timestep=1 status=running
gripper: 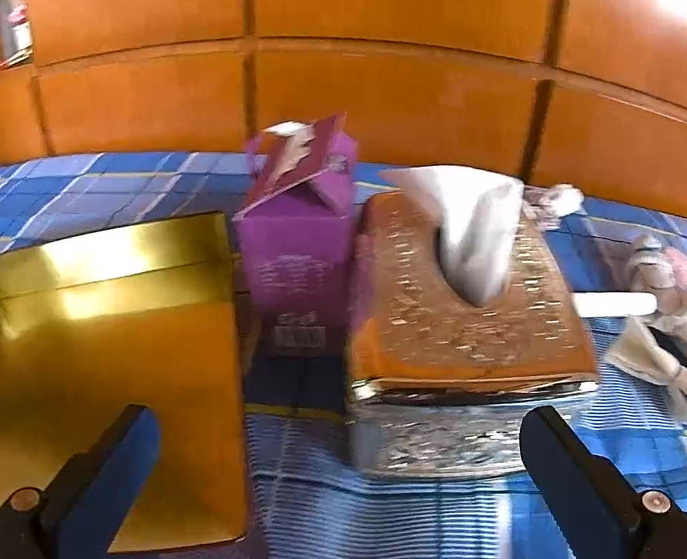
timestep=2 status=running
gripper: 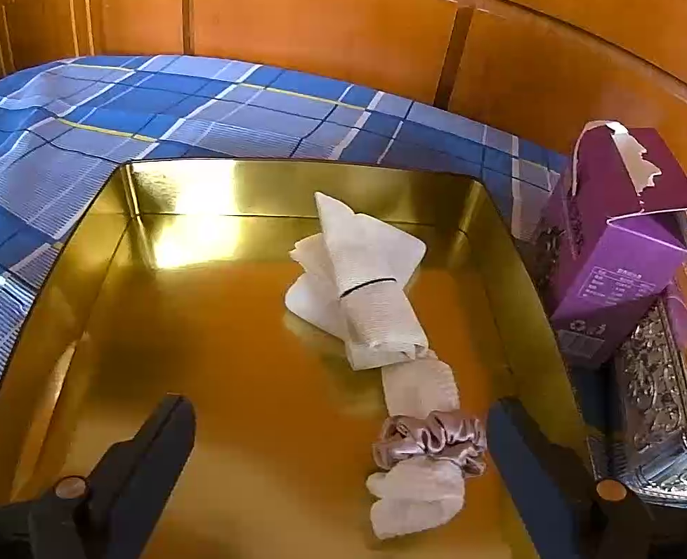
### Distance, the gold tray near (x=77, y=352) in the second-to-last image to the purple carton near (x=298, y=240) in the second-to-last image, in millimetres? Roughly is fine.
Roughly 215 millimeters.

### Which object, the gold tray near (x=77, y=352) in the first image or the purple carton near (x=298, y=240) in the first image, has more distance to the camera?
The gold tray.

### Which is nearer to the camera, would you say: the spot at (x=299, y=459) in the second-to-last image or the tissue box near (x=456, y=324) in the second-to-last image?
The tissue box near (x=456, y=324) in the second-to-last image.

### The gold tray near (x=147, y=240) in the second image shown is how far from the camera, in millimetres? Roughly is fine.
Roughly 300 millimeters.

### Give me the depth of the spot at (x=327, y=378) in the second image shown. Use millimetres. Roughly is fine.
Roughly 243 millimeters.

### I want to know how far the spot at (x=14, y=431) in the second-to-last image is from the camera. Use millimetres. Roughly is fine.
Roughly 235 millimeters.

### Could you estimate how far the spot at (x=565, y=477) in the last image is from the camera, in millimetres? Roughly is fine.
Roughly 74 millimeters.

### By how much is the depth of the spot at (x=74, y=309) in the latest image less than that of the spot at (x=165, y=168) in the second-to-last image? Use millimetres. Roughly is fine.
303 millimeters.

